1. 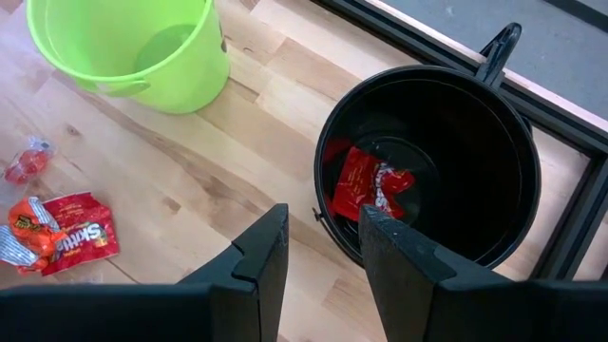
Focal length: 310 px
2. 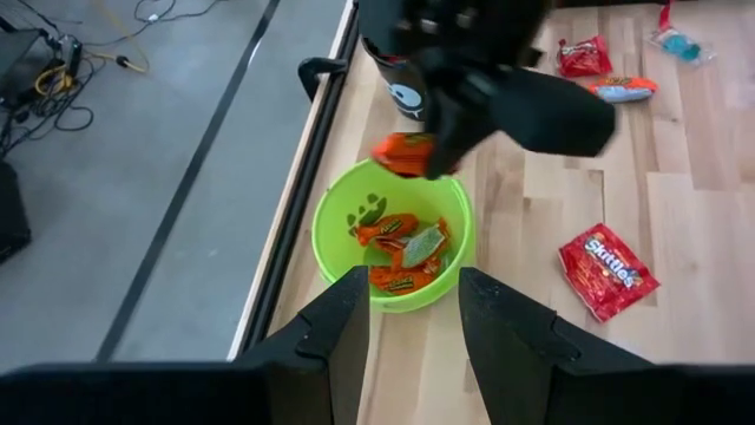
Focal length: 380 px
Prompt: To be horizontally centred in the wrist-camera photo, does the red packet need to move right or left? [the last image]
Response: left

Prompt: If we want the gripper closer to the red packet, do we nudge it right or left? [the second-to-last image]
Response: left

